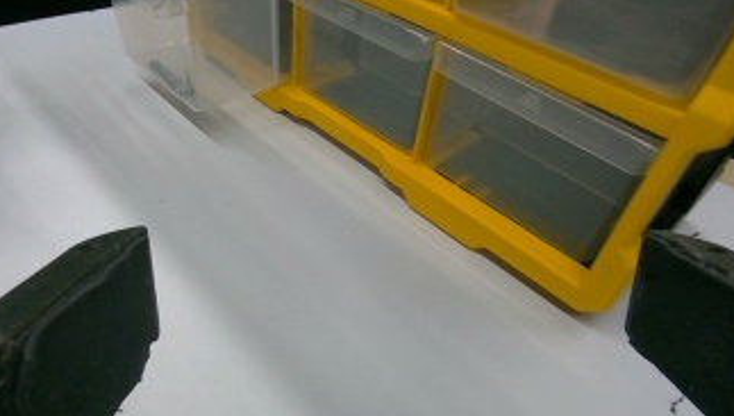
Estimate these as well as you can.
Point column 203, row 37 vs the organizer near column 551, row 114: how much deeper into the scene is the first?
Approximately 76 mm.
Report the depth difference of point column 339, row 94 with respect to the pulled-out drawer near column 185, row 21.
I'd say 54 mm.
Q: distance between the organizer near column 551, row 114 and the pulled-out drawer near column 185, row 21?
Just about 212 mm.
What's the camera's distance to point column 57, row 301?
Around 62 mm.
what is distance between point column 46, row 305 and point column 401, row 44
My estimate is 240 mm.
